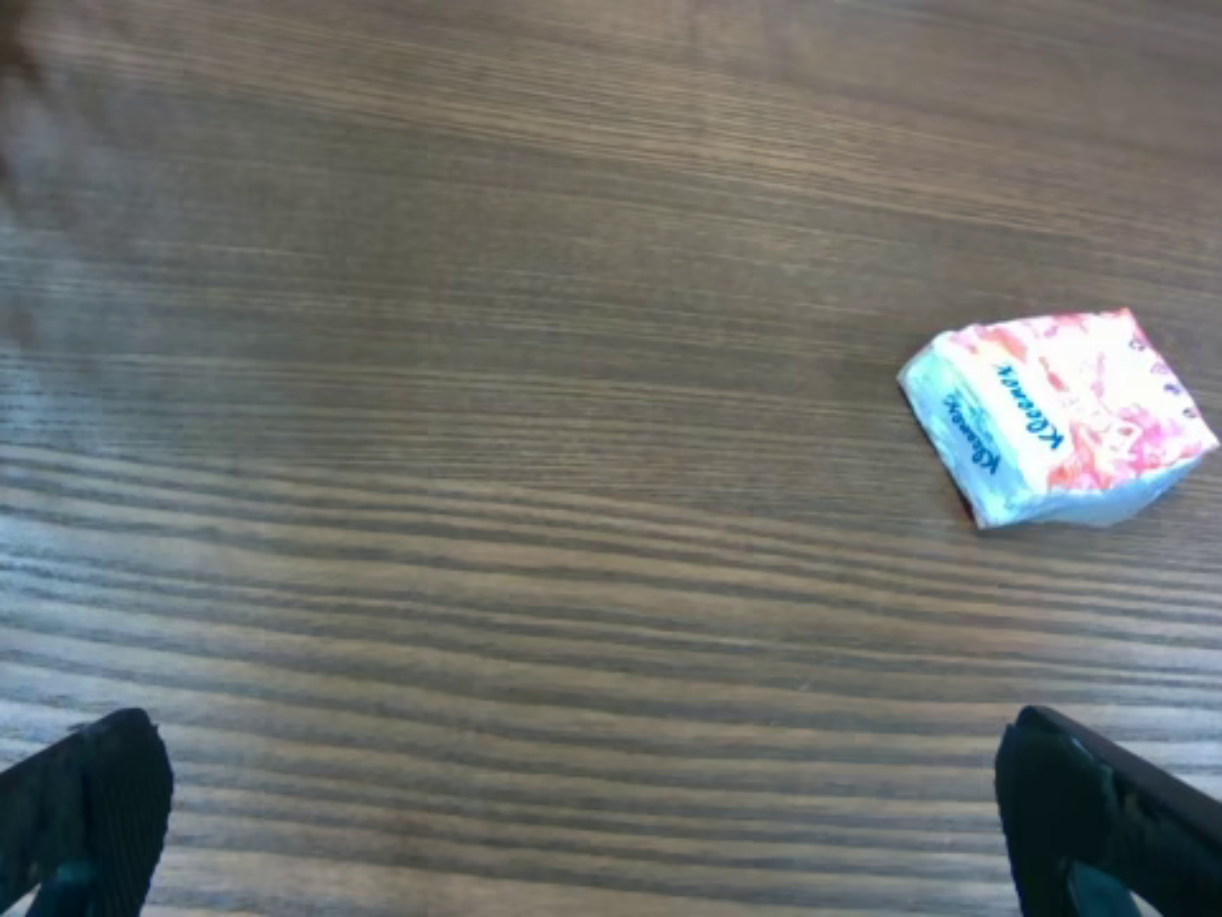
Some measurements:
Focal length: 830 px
[request] How wide does the wipes packet measure? Reply in plain English.
[reply] Just about 0.071 m.
